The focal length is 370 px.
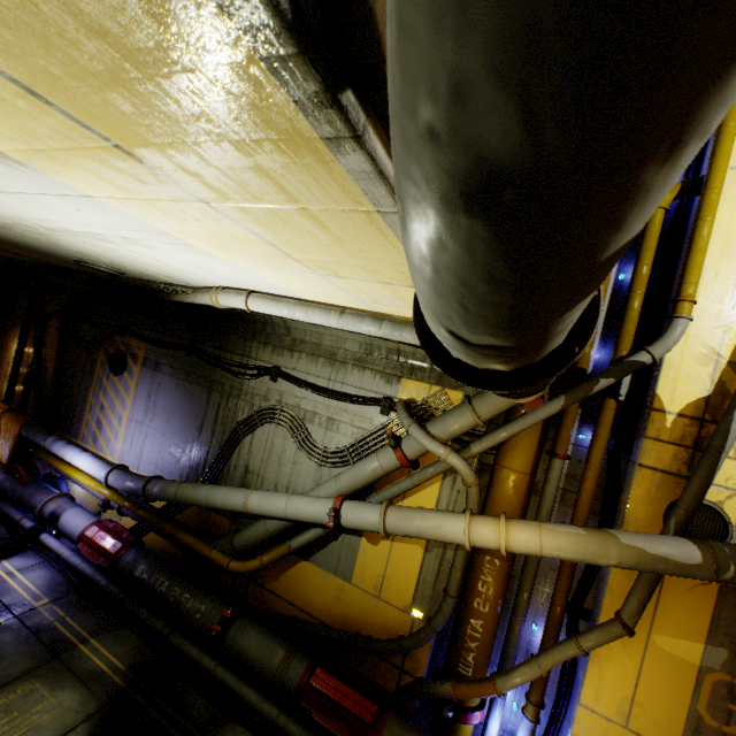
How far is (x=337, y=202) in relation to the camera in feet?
5.26

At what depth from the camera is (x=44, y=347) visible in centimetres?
1316

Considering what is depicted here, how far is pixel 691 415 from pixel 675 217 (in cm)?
345

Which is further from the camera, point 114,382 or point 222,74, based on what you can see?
point 114,382

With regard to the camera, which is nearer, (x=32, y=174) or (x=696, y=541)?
(x=32, y=174)

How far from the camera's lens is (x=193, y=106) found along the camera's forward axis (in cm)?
115

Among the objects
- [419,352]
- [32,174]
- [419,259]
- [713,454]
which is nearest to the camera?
[419,259]

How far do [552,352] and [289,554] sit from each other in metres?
8.73

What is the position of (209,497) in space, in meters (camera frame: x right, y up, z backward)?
(-3.41, -2.79, -7.95)

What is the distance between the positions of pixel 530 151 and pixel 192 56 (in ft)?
3.16

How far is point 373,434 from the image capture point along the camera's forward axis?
7898 mm

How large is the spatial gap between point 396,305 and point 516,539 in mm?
4195

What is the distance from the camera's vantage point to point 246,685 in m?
6.72

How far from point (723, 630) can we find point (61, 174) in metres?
9.24

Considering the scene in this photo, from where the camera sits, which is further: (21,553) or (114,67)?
(21,553)

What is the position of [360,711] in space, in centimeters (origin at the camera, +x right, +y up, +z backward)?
(-13, -585, -627)

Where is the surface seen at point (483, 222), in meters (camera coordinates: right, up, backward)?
(0.18, 0.23, -0.58)

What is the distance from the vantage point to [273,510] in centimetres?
728

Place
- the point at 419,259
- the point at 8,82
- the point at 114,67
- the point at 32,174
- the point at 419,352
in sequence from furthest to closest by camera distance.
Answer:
the point at 419,352, the point at 32,174, the point at 8,82, the point at 114,67, the point at 419,259

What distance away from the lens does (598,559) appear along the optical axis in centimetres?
512

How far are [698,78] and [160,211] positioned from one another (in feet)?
8.93

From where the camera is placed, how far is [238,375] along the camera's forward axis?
9.52m

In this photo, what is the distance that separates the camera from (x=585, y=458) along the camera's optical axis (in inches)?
254
